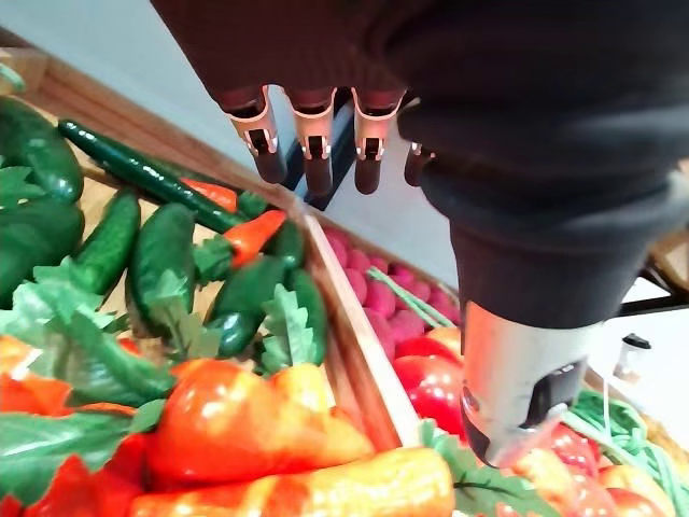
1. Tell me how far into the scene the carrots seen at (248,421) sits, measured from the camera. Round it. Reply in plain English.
It's roughly 12 centimetres from the lens.
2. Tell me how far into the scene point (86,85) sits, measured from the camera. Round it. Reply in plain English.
It's roughly 43 centimetres from the lens.
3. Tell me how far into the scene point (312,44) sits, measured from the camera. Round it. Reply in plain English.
It's roughly 7 centimetres from the lens.
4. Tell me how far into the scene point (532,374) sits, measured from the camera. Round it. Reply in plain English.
It's roughly 8 centimetres from the lens.
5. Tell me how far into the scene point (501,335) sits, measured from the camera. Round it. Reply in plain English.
It's roughly 8 centimetres from the lens.
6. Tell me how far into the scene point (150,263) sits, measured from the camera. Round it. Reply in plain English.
It's roughly 22 centimetres from the lens.
